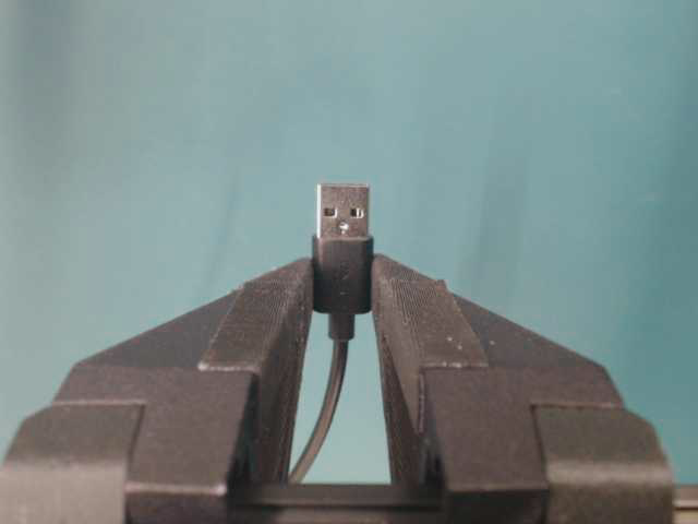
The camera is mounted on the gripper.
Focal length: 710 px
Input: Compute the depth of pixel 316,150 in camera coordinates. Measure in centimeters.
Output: About 25.0 centimeters
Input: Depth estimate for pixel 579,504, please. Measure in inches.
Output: About 2.6 inches
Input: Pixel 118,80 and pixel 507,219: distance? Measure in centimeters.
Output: About 15.0 centimeters
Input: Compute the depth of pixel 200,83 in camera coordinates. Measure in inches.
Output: About 9.3 inches
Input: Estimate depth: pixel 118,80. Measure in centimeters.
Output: About 23.0 centimeters
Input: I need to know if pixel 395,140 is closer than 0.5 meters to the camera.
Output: Yes
